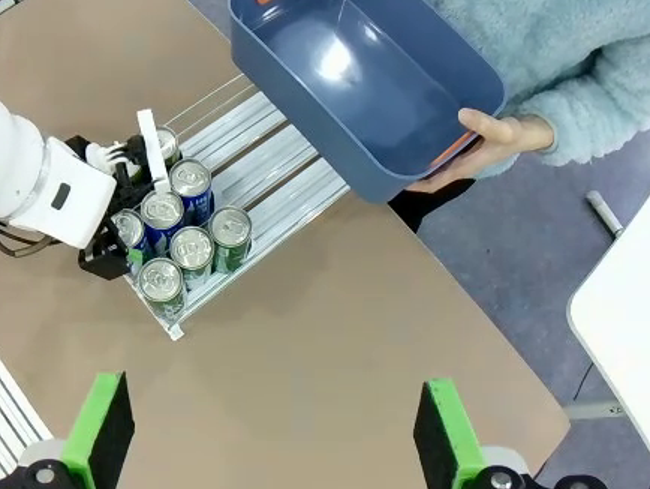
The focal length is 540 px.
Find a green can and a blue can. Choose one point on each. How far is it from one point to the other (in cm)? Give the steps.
Green can: at (162, 278), depth ≈ 60.8 cm
Blue can: at (162, 209), depth ≈ 63.1 cm
Difference across the image ≈ 8.0 cm
Depth difference = 63.1 - 60.8 = 2.3 cm
Distance = √(difference across the image² + depth difference²) = √(8.0² + 2.3²) = 8.3 cm
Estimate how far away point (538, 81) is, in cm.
59.4
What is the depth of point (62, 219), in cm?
41.5
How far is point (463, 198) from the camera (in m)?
1.840
